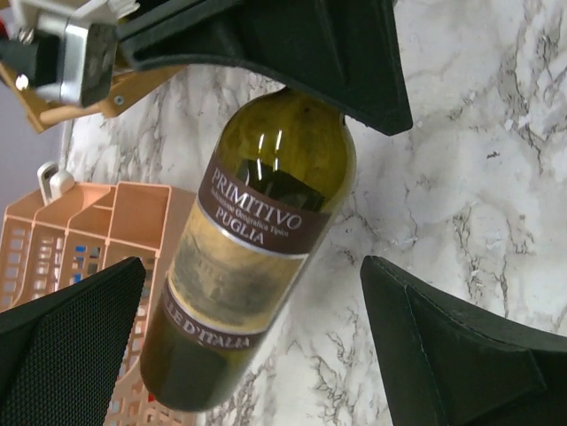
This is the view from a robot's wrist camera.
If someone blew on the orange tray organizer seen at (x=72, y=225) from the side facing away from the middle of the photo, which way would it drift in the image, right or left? right
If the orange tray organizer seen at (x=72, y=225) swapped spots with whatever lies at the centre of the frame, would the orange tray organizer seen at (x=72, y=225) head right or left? right
